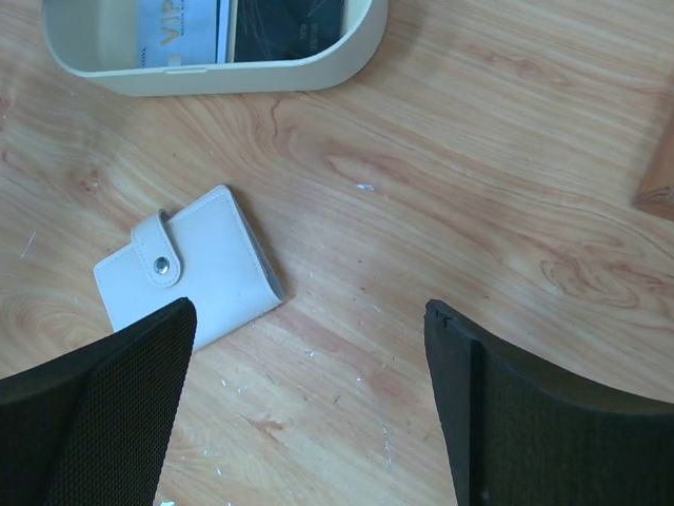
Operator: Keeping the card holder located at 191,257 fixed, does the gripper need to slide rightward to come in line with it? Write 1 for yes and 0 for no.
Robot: 0
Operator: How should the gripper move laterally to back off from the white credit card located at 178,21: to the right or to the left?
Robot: Right.
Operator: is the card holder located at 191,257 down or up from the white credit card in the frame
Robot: Down.
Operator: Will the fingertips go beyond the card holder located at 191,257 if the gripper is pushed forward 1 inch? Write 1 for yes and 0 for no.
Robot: 0
